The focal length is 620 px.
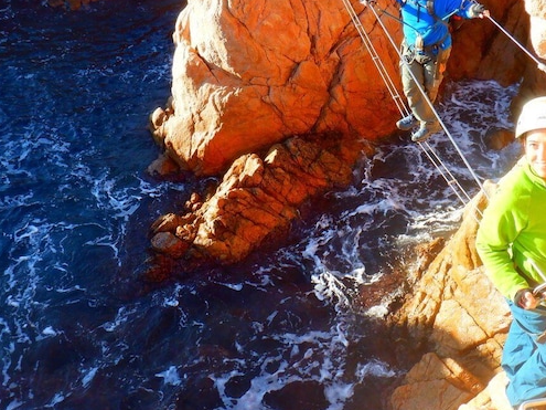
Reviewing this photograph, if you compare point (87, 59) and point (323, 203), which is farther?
point (87, 59)

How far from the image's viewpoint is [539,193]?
5551 millimetres

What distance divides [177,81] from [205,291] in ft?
18.7

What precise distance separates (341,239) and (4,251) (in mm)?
8458

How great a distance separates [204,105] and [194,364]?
6.41m

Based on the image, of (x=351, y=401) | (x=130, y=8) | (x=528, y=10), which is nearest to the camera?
(x=528, y=10)

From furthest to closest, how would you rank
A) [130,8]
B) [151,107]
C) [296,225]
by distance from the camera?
[130,8] → [151,107] → [296,225]

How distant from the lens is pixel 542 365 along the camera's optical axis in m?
6.88

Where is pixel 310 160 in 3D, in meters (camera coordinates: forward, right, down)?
(15.49, 0.95, -1.11)

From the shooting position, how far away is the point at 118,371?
12833 mm

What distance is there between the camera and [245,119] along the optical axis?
15353 mm

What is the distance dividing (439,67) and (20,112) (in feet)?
49.1

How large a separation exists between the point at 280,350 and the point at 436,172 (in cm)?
624

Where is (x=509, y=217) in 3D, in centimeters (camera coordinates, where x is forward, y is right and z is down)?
(563, 217, 11)

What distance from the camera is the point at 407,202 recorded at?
15123 mm

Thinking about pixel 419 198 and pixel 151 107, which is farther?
pixel 151 107

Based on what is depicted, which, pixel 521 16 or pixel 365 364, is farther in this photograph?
pixel 521 16

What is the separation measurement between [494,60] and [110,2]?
16641 mm

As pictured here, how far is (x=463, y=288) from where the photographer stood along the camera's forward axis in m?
11.1

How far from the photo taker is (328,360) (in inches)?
485

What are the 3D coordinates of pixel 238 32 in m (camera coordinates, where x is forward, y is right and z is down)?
(14.83, -0.82, -4.16)

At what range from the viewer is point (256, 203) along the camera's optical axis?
576 inches

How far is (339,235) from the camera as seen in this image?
14.7m
